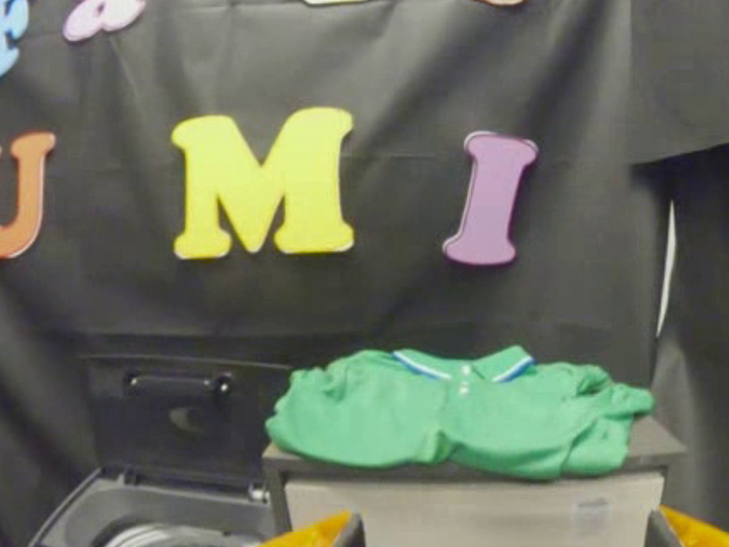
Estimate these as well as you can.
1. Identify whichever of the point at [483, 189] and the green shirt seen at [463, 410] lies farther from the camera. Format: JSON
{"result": "point at [483, 189]"}
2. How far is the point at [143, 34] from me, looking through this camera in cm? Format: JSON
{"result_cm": 102.3}
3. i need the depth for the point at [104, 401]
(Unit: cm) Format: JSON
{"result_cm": 78.6}
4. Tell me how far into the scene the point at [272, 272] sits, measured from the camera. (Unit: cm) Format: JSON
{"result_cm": 106.8}
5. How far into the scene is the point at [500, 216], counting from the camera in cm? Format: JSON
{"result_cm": 103.3}
